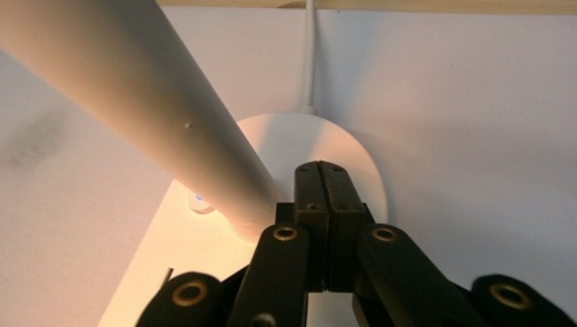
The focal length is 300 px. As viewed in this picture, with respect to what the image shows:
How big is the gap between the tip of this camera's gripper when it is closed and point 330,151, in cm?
2.4

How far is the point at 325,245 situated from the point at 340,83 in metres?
0.122

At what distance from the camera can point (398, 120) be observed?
6.10 inches

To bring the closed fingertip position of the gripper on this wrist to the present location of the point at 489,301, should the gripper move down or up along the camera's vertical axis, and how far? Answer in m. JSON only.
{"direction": "down", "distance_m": 0.017}

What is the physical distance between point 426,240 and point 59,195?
224mm

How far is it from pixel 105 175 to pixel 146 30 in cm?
17.7

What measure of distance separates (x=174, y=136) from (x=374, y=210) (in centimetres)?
8.0

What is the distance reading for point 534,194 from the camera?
12.4cm

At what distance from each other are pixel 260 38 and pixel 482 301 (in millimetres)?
203

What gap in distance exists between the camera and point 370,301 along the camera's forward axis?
2.67 inches

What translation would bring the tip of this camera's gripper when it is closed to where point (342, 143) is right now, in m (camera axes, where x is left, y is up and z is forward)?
(-0.015, 0.017, 0.018)

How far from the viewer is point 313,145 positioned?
0.434 ft

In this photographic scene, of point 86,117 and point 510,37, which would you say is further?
point 86,117

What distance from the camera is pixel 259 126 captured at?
0.140 meters

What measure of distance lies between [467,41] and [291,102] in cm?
10.4

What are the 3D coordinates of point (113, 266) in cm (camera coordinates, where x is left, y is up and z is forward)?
(9.5, -5.6, 16.1)

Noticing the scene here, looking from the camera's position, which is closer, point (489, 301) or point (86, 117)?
point (489, 301)

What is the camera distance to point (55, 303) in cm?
16.1

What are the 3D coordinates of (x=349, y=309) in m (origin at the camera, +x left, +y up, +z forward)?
(-0.020, -0.047, 0.095)

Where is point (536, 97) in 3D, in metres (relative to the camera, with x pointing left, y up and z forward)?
(-0.120, 0.032, 0.141)

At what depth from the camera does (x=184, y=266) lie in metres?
0.118

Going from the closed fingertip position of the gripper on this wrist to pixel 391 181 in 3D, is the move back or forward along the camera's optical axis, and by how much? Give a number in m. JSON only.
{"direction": "forward", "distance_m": 0.029}

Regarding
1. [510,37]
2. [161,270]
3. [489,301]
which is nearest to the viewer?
[489,301]

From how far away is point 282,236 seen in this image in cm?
7.0

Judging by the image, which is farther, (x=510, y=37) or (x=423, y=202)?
(x=510, y=37)

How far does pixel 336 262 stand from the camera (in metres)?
0.076

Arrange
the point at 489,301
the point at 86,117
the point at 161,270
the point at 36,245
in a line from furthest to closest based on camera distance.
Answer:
the point at 86,117, the point at 36,245, the point at 161,270, the point at 489,301
